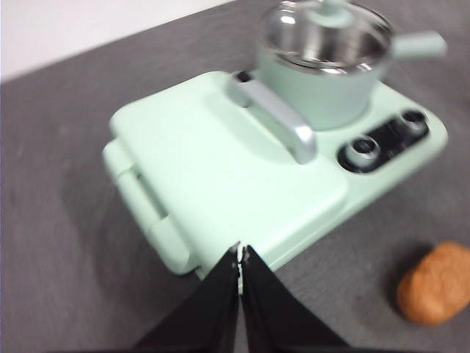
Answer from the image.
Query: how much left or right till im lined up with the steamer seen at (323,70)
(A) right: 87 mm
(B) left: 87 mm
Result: A
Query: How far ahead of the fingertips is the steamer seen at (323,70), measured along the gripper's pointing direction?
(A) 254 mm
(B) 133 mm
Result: A
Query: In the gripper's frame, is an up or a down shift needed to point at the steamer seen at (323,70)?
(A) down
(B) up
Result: B
